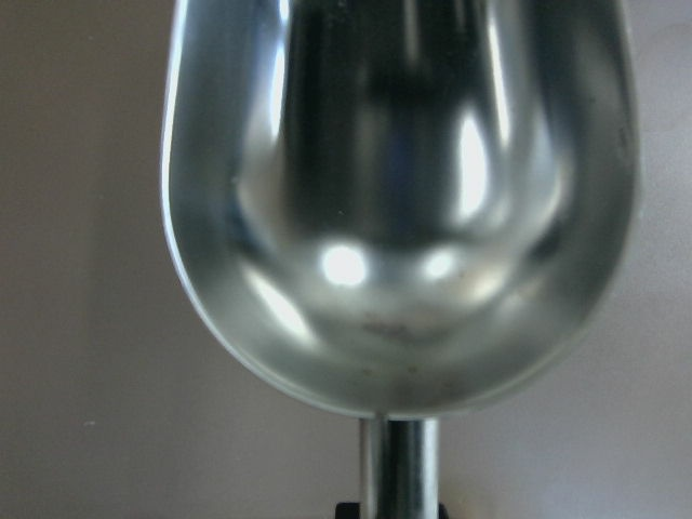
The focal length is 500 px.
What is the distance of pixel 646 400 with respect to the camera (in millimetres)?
377

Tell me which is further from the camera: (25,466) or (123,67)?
(25,466)

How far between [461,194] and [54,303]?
20.2 centimetres

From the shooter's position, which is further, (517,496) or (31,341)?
(517,496)

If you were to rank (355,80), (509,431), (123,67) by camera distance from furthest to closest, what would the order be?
1. (509,431)
2. (123,67)
3. (355,80)

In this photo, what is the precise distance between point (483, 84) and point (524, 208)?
0.139 feet

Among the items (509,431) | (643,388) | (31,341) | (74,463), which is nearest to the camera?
(31,341)

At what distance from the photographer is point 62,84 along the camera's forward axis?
0.219m

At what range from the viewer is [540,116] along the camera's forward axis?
0.171 meters

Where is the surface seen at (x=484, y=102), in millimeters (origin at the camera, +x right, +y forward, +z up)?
(45, 163, 51)

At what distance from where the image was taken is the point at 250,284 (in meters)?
0.150

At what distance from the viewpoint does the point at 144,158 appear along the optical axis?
0.237 meters

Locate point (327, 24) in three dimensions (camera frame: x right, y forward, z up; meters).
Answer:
(-0.006, 0.155, 0.073)

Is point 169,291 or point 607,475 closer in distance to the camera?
point 169,291

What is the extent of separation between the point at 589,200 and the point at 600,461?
27.9cm

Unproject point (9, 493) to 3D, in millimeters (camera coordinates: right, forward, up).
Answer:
(-178, 261, -124)

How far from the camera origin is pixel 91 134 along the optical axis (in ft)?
0.746

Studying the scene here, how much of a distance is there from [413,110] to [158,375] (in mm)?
197

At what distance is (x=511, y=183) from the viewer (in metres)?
0.161

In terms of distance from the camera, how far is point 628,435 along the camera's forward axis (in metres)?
0.382

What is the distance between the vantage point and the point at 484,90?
0.163 meters

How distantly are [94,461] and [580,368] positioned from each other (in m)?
0.312

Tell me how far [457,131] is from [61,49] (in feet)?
0.578
